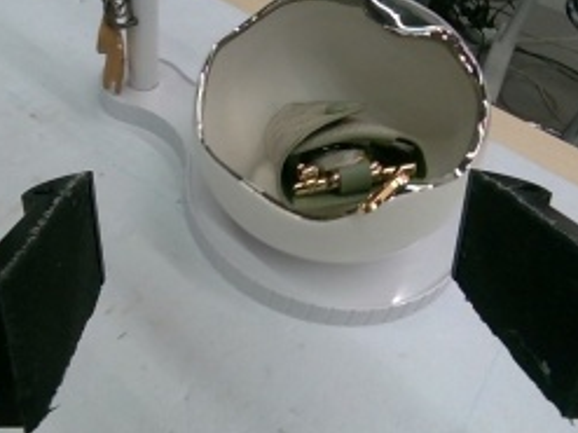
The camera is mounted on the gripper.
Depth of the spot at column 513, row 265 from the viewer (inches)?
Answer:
3.9 in.
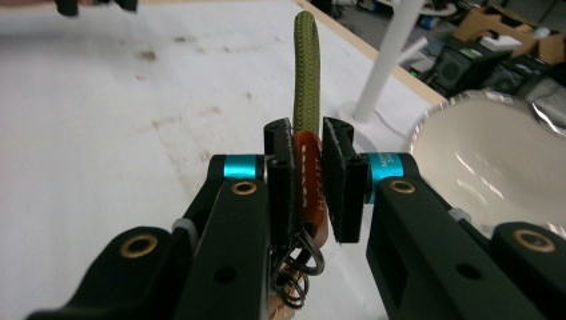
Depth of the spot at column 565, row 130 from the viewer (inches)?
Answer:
7.9 in.
